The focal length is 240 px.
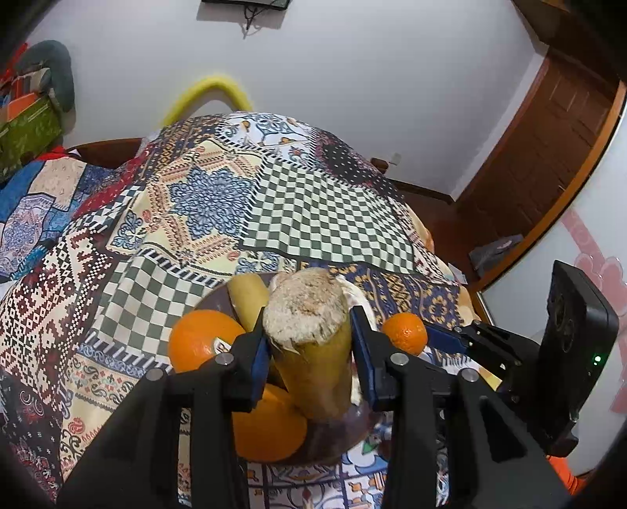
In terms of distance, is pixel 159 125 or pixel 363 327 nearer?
pixel 363 327

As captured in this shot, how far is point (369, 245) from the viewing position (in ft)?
1.131

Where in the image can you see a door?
(548, 129)

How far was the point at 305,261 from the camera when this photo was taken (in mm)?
302

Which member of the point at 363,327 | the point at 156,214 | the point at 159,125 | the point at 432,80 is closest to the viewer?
the point at 363,327

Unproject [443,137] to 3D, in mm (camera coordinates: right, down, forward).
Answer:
(973, -870, 1482)

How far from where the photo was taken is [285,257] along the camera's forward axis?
29.4 cm

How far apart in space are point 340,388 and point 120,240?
0.897 feet

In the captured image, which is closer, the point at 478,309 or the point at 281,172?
the point at 281,172

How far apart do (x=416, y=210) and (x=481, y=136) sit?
0.933 meters

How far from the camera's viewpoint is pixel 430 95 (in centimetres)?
118.1

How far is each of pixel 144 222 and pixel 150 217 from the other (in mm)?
12

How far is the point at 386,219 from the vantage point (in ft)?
1.391

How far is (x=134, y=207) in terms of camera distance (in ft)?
0.746

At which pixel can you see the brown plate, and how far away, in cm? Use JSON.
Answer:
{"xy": [333, 442], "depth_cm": 14.6}

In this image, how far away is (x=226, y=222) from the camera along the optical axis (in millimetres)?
293

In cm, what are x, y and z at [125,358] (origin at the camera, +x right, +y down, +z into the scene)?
(-15.9, 8.9, 14.1)

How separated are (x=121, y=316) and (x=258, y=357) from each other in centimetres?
16.5

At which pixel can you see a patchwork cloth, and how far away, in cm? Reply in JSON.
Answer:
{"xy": [313, 203], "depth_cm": 37.2}

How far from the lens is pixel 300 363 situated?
91mm
